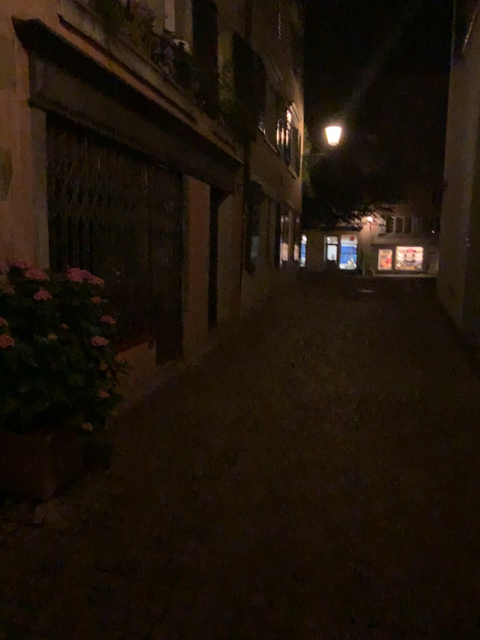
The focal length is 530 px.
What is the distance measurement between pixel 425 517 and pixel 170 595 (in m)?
1.41

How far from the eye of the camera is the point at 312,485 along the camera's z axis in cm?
328

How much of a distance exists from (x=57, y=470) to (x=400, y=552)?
189cm

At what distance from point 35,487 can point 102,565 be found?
0.76 meters

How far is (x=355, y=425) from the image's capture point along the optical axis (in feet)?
14.0

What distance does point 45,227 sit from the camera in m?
3.48

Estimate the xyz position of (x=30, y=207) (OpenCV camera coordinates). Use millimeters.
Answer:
(-1299, -655, 3314)

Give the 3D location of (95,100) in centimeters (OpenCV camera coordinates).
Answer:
(-107, -159, 398)

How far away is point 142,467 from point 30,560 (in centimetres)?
104

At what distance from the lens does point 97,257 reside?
430cm

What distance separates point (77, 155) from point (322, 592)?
3313 mm

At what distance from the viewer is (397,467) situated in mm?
3479

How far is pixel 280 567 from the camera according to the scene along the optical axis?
2469 millimetres

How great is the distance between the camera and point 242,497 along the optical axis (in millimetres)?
3131

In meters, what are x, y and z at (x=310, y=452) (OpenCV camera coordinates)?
(0.50, 0.99, 3.77)

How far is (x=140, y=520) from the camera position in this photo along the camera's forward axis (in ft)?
9.32

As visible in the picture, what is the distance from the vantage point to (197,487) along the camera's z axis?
3234mm

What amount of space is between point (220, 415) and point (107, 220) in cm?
188
